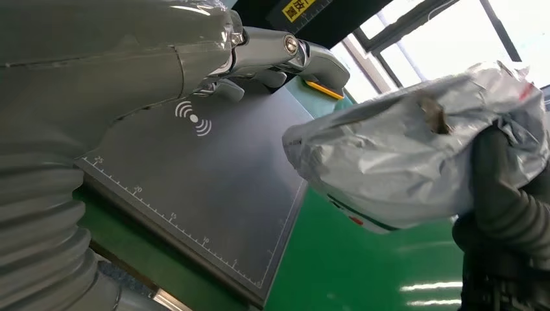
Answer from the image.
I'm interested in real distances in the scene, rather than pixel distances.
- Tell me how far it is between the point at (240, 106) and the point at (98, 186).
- About 9.2 inches.
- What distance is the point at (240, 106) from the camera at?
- About 17.4 inches.
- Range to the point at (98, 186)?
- About 10.5 inches.
